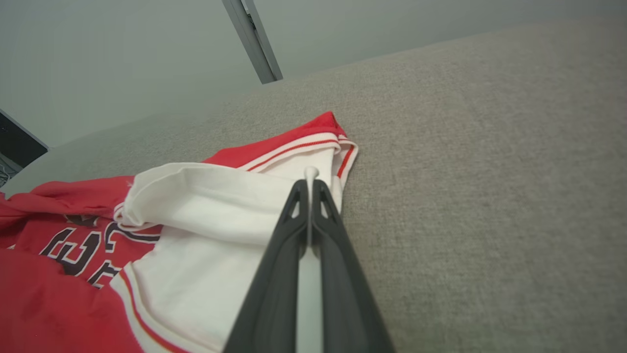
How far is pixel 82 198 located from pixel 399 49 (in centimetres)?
60.5

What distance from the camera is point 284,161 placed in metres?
0.158

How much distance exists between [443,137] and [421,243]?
82mm

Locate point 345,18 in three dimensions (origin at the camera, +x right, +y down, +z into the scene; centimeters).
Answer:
(7.2, -33.1, 51.0)

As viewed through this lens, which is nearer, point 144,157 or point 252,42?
point 144,157

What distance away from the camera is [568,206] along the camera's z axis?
0.112m

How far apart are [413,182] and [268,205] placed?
0.286 ft

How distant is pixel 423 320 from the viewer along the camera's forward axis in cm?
9.9

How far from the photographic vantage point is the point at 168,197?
0.135 metres

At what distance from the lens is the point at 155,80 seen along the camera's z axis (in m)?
0.668

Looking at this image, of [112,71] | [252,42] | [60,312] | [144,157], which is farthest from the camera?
[112,71]

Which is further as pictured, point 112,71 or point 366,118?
point 112,71

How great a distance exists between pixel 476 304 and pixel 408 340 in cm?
3.2

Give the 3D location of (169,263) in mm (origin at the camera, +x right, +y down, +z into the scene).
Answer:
(-84, 54, 140)

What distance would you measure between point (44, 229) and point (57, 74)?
0.796m

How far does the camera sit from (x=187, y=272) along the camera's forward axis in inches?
5.20

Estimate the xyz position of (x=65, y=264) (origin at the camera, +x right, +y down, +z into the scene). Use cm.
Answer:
(-18.2, 6.9, 16.8)

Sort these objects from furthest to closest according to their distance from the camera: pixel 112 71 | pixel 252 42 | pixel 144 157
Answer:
pixel 112 71, pixel 252 42, pixel 144 157

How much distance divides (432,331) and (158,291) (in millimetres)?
138

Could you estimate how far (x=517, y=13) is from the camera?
0.458m

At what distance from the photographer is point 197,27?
55.3 centimetres

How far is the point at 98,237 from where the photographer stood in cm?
17.7

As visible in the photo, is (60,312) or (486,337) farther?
(60,312)
